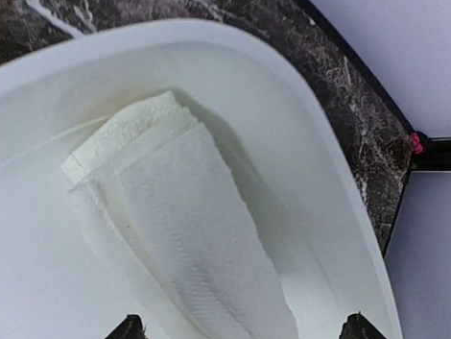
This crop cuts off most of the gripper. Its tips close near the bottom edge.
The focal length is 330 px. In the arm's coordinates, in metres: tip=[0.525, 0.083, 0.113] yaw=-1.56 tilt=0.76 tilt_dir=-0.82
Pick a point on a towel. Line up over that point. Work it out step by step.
Towel: at (161, 209)
Spot straight below the gripper: (148, 266)
Gap right in the picture ≈ -0.009 m (measured parallel to the ground, though from here the point appears right of the landing spot)
Gap up in the picture ≈ 0.036 m
Picture right, in the arm's axes = (cos(yaw), sin(yaw)) = (cos(-1.56), sin(-1.56)) = (0.011, -1.000)
Picture up, in the arm's axes = (-sin(yaw), cos(yaw)) = (1.000, 0.011)
Move = gap right × picture right + gap up × picture up = -0.009 × (0.011, -1.000) + 0.036 × (1.000, 0.011) = (0.036, 0.009) m
New position = tip + move = (0.525, 0.083) + (0.036, 0.009) = (0.561, 0.092) m
Length of the move = √(0.036² + 0.009²) = 0.037 m
Lined up already (within 0.02 m)? 0.037 ≥ 0.02, so no
